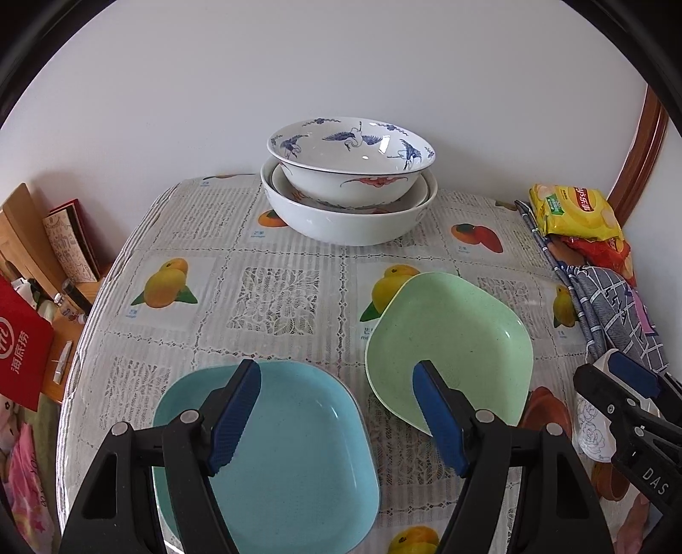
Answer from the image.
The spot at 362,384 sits 0.197 meters from the camera.
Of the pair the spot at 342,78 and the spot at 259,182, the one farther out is the spot at 259,182.
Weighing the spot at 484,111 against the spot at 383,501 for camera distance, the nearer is the spot at 383,501.
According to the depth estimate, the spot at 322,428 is 0.167 meters from the camera.
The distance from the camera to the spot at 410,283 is 0.221 meters.
